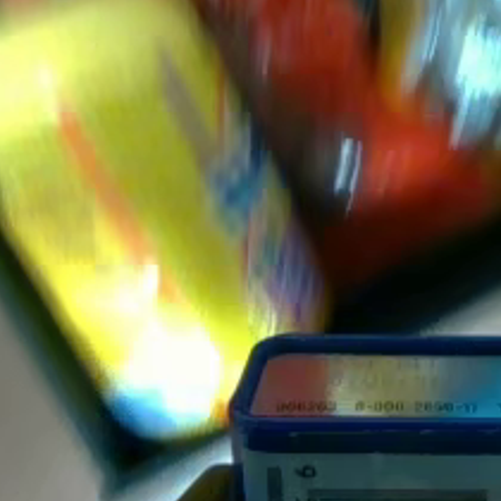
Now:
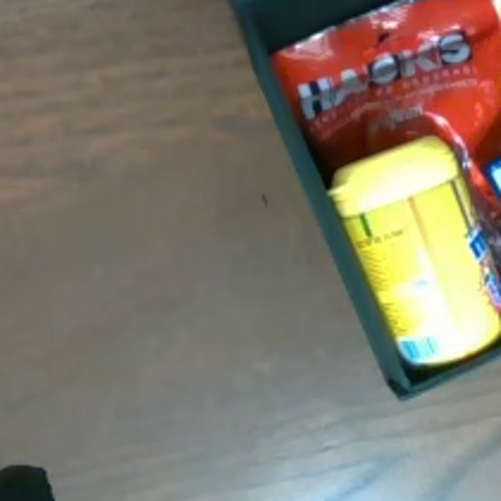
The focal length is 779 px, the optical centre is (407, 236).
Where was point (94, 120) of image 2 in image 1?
out of view
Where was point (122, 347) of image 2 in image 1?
out of view
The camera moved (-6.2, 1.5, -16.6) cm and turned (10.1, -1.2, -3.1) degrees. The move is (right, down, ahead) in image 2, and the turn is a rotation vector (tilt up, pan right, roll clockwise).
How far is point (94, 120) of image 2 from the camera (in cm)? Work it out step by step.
Match in image 1: out of view, so can't triangulate
Depth by eye ≈ 39.6 cm
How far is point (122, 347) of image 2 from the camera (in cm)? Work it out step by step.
Match in image 1: out of view, so can't triangulate
Depth by eye ≈ 38.5 cm
